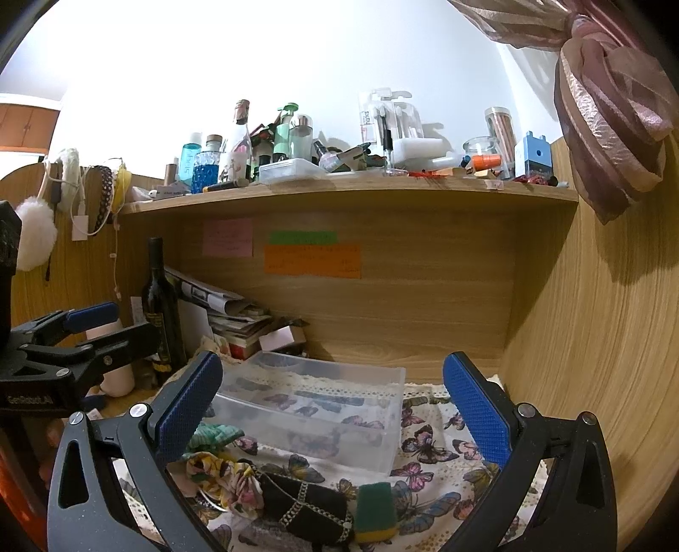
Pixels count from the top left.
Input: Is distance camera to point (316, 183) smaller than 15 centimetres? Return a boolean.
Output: false
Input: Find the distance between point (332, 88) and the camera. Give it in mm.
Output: 487 millimetres
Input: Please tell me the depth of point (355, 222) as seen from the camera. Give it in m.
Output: 0.503 metres
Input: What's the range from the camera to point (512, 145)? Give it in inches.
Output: 13.2 inches
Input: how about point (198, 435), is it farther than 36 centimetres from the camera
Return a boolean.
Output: false
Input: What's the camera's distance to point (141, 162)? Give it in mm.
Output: 652 millimetres
